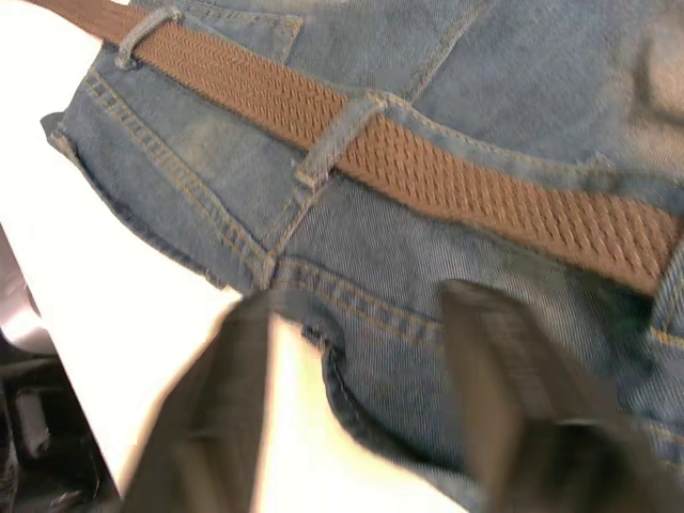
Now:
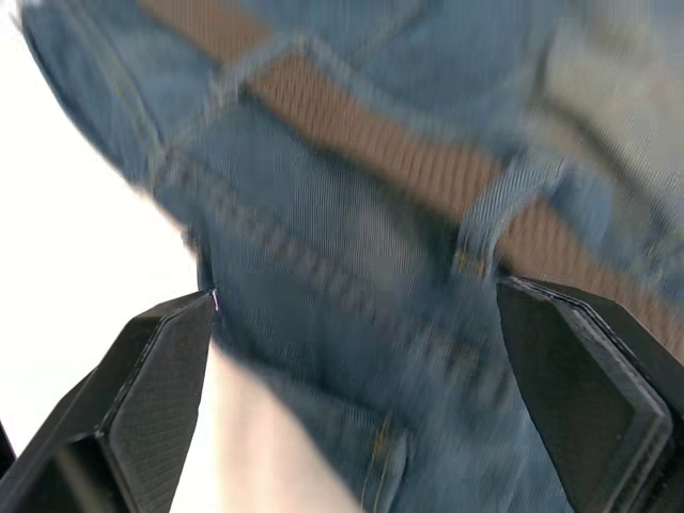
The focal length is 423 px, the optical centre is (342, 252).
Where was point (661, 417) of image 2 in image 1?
on the gripper
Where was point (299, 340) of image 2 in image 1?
hidden
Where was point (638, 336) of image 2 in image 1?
on the gripper
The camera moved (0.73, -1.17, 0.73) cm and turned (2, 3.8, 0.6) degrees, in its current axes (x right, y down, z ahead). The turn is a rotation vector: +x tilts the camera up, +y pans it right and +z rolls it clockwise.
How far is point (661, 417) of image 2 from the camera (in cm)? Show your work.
Match in image 1: it moves with the camera, so can't triangulate
Depth ≈ 5.5 cm
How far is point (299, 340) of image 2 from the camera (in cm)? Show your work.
Match in image 1: hidden, so can't triangulate
Depth ≈ 16.1 cm
